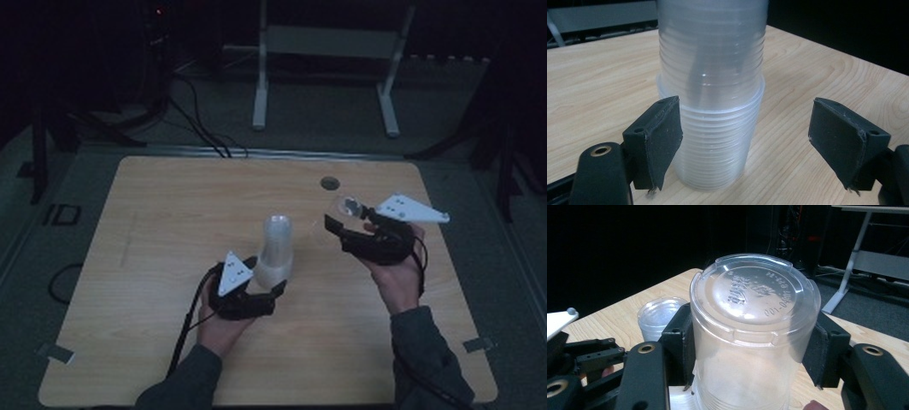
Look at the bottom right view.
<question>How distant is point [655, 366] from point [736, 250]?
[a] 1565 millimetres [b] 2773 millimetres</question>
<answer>a</answer>
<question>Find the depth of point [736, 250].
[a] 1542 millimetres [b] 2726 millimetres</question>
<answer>a</answer>
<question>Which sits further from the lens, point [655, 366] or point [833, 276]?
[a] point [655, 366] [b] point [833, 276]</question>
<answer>b</answer>
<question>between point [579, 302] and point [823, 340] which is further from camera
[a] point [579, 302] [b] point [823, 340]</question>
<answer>a</answer>
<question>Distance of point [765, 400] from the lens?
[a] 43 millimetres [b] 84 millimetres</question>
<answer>b</answer>
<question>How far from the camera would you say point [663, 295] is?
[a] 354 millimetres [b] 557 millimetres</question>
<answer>b</answer>
